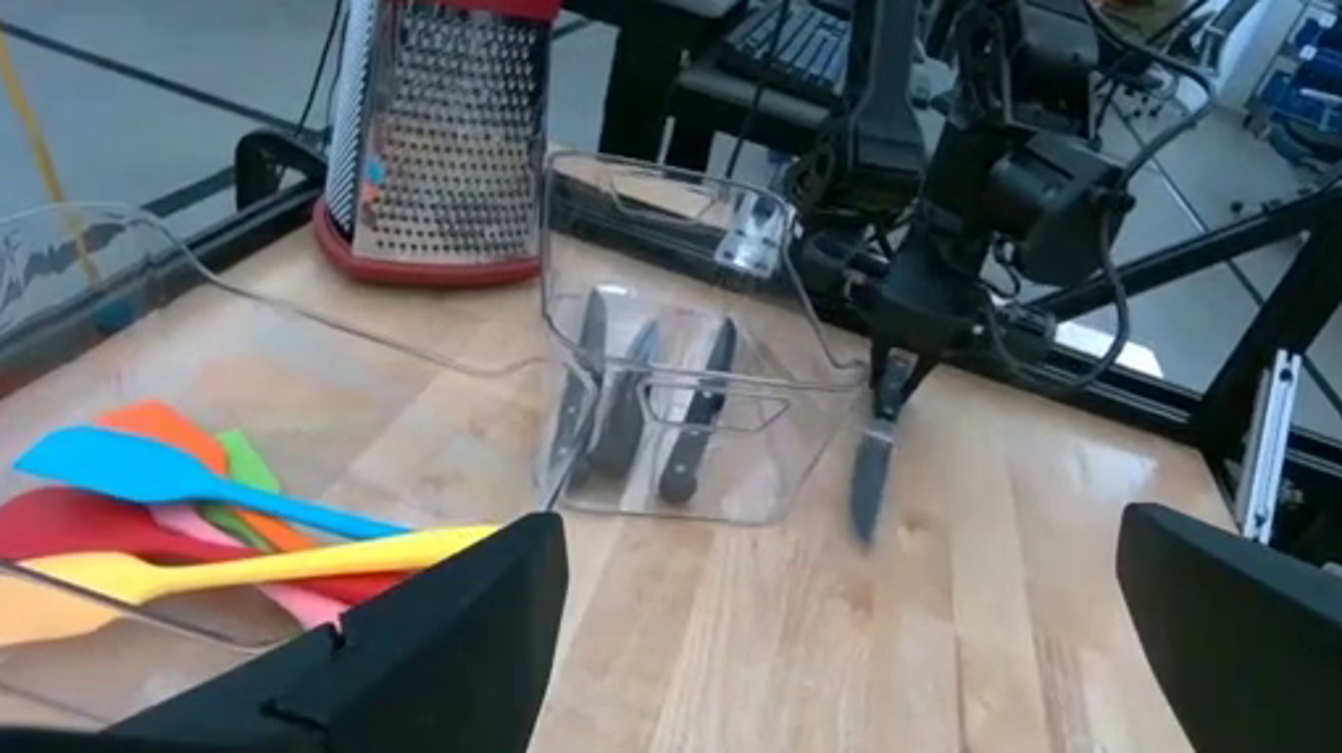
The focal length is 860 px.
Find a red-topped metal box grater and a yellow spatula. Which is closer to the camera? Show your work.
Red-topped metal box grater: at (424, 217), depth ~ 56.0 cm
Yellow spatula: at (9, 612), depth ~ 31.6 cm
Compare the depths: 31.6 < 56.0
Closer: yellow spatula
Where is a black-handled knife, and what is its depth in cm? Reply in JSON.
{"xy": [677, 485], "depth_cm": 44.9}
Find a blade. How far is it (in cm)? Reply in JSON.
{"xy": [874, 446], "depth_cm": 54.7}
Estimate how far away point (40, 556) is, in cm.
33.4
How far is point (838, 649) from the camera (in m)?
0.427
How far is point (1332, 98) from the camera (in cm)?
486.0
